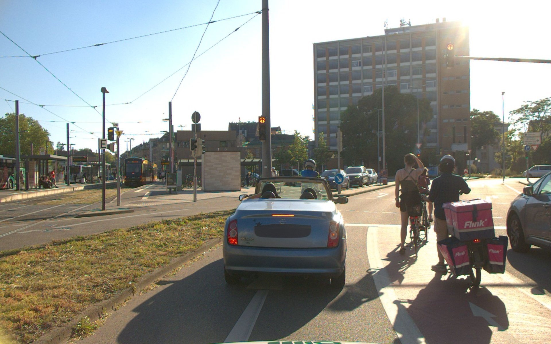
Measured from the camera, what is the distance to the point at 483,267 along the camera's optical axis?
6.15m

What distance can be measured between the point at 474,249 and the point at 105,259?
17.8 feet

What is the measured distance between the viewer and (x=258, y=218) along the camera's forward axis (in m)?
5.88

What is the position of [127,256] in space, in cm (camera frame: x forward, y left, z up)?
(739, 242, -133)

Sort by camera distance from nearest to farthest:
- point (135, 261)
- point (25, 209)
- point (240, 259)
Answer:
point (240, 259)
point (135, 261)
point (25, 209)

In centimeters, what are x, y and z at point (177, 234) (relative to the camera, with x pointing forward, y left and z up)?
(984, 218, -133)

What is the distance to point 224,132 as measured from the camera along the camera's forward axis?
7241 centimetres

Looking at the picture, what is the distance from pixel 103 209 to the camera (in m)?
20.2

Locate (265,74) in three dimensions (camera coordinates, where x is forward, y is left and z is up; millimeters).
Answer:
(16466, 508, 3201)

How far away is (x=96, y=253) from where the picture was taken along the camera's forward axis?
771 centimetres

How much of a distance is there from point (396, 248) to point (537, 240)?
247cm

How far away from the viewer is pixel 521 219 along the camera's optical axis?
356 inches

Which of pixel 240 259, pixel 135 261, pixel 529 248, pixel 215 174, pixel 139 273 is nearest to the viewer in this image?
pixel 240 259

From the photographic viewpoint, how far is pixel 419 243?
8588 mm

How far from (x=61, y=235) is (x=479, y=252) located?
32.0 feet

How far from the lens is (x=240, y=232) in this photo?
19.1ft

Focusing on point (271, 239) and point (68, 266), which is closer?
point (271, 239)

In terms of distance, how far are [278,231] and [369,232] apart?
6.22 m

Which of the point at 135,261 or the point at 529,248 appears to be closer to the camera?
the point at 135,261

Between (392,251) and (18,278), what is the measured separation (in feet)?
20.5

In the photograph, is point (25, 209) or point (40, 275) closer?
point (40, 275)

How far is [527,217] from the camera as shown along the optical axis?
8.64 meters

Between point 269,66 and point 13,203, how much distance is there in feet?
61.4
